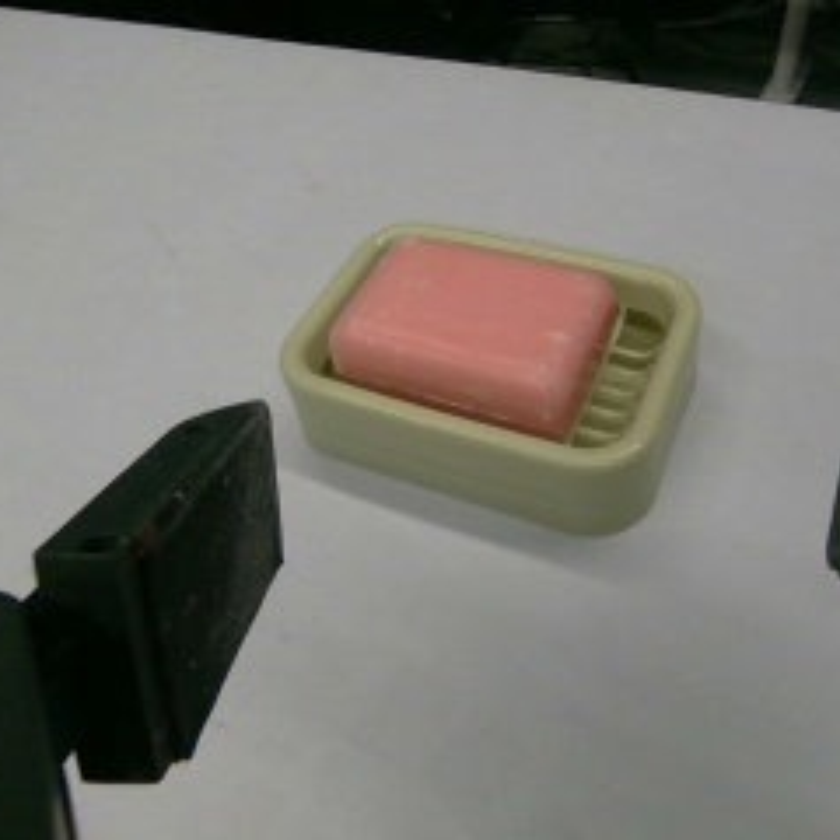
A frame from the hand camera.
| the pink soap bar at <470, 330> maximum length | 7.8 cm |
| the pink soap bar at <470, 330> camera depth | 22.2 cm |
